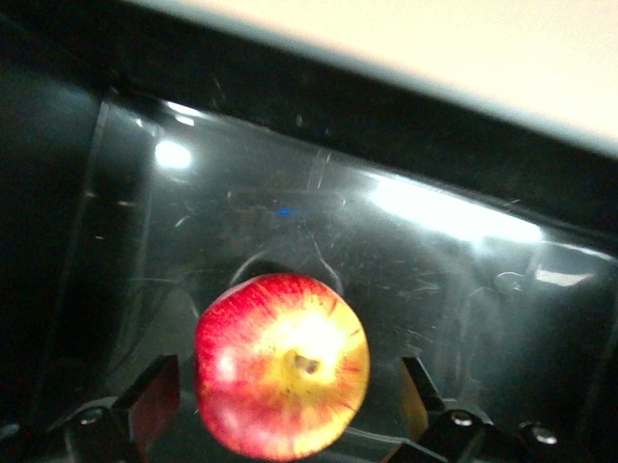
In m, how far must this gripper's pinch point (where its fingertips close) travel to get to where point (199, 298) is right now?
0.07

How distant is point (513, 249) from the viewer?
0.20m

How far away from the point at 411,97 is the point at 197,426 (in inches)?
7.82

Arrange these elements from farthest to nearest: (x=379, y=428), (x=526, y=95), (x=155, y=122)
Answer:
(x=379, y=428) → (x=155, y=122) → (x=526, y=95)

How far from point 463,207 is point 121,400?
17.5cm

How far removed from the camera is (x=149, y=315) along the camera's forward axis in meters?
0.20

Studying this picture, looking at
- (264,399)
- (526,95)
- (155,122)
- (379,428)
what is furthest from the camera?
(379,428)

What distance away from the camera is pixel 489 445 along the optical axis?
99mm

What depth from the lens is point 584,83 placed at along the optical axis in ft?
0.59

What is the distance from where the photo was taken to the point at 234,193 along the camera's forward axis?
19.3cm

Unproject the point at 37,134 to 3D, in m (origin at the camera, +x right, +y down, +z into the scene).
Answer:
(-0.112, -0.041, 0.151)

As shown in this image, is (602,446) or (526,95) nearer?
(526,95)

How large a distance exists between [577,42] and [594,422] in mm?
204

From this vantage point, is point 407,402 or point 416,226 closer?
point 407,402

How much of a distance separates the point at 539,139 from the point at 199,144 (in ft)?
0.49

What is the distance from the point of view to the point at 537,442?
0.09 m

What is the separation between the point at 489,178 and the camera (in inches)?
6.54

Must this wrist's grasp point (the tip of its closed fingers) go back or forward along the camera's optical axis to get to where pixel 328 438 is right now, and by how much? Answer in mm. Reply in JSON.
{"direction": "back", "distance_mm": 25}

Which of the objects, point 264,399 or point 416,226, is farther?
point 416,226

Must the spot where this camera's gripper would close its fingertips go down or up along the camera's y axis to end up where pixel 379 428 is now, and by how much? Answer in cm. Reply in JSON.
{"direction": "down", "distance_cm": 4.7}

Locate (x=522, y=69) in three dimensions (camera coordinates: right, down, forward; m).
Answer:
(0.101, -0.079, 0.177)

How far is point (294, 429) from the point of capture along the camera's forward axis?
135mm

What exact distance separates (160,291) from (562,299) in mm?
218

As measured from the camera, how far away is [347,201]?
19.5cm

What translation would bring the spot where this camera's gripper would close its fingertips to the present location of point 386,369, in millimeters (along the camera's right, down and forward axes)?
(52, 12, 42)

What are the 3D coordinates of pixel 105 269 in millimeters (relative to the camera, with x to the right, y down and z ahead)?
(-108, 18, 195)

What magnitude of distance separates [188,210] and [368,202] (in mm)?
93
